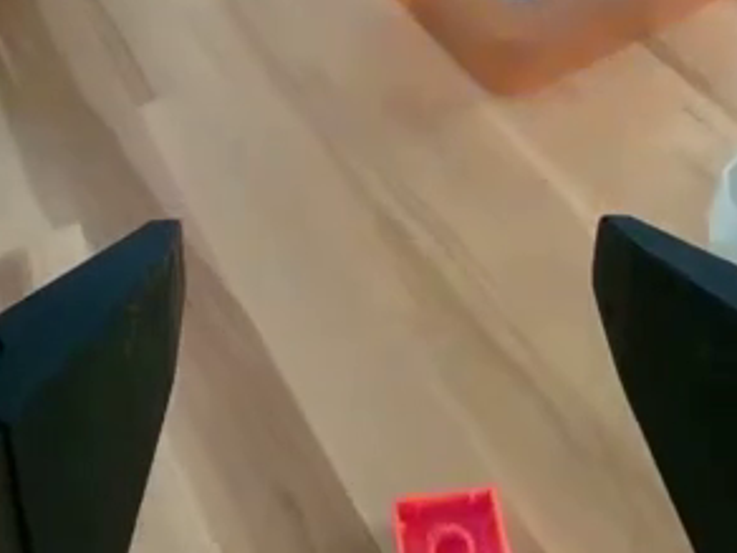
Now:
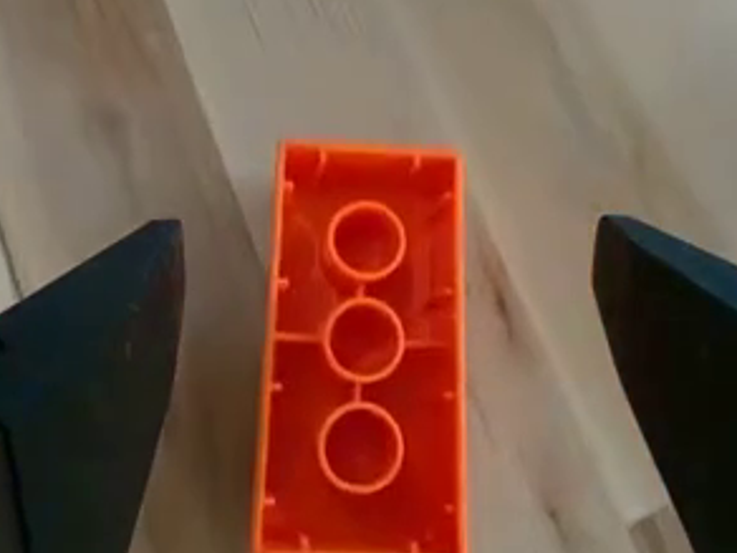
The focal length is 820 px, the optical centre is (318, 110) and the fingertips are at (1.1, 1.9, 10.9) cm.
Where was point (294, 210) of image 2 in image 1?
[408, 539]
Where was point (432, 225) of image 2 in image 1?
[490, 532]
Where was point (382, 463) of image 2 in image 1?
out of view
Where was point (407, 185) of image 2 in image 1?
[470, 511]
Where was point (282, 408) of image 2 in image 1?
out of view
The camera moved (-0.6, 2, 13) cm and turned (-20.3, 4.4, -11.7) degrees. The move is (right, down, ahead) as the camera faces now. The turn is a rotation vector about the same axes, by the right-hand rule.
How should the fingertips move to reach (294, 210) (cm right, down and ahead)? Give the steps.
In image 1: (408, 539)
Lens distortion: small
Without the rotation = (408, 539) rotated by (20.3, -4.4, 11.7) degrees = (287, 218)
Parallax in y = 218 - 210 = 8 px, too small to triangulate
Depth ≈ 13.9 cm
Right of the camera = (x - centre x) × depth / focal length = (294 - 318) × 13.9 / 820 = -0.4 cm
Down from the camera = (y - centre y) × depth / focal length = (210 - 110) × 13.9 / 820 = 1.7 cm
Offset = (right, down, depth) - fingertips = (-0.4, 1.7, 13.9) - (1.1, 1.9, 10.9) = (-1.5, -0.2, 3.0) cm
Would the fingertips close on that exact spot? no
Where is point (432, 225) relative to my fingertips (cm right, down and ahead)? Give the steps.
In image 1: (490, 532)
Lens distortion: small
Without the rotation = (490, 532) rotated by (20.3, -4.4, 11.7) degrees = (359, 225)
Parallax in x = 359 - 432 = -73 px
Pixels from centre = 359 - 318 = 41 px
Depth = (focal length × move right - pixels from centre × move ahead) / parallax = (820 × (-0.6) - 41 × 13) / (-73) = (-492 - 533) / (-73) = -1025 / (-73) = 14.0 cm
Right of the camera = (x - centre x) × depth / focal length = (432 - 318) × 14.0 / 820 = 1.9 cm
Down from the camera = (y - centre y) × depth / focal length = (225 - 110) × 14.0 / 820 = 2.0 cm
Offset = (right, down, depth) - fingertips = (1.9, 2.0, 14.0) - (1.1, 1.9, 10.9) = (0.8, 0.1, 3.1) cm
Would the fingertips close on that exact spot? no
